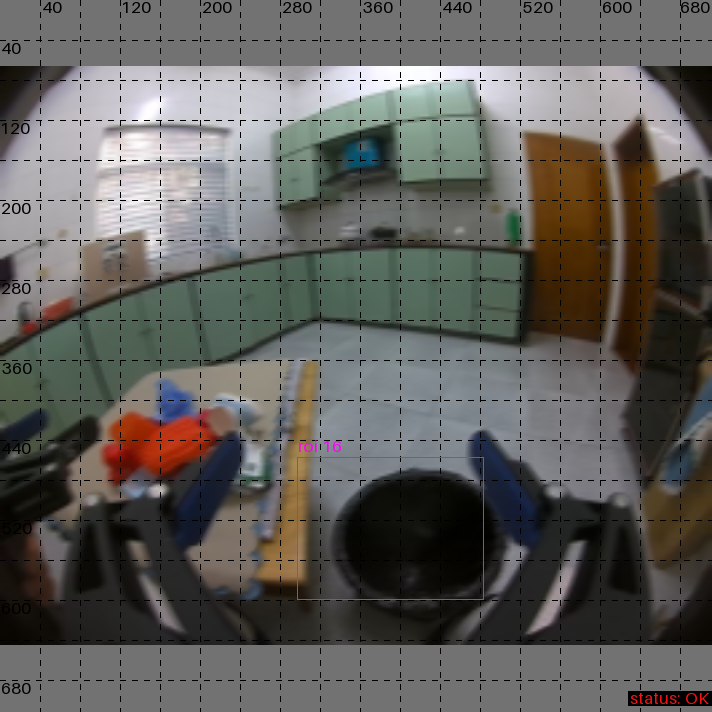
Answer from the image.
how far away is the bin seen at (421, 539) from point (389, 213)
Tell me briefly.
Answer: They're about 279 centimeters apart.
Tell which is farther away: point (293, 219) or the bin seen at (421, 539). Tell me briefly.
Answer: Point (293, 219) lies farther out.
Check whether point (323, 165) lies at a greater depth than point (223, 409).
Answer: yes
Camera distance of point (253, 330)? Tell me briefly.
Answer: Around 221 centimeters.
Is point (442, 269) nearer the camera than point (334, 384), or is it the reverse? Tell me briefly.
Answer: Point (334, 384), by the look of it.
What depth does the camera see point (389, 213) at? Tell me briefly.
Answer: That's 255 centimeters.
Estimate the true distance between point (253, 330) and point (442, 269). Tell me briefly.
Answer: Best guess: 165 centimeters.
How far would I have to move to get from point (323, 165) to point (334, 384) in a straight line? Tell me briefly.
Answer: ~235 centimeters
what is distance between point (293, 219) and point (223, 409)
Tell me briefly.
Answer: 322 centimeters or so.
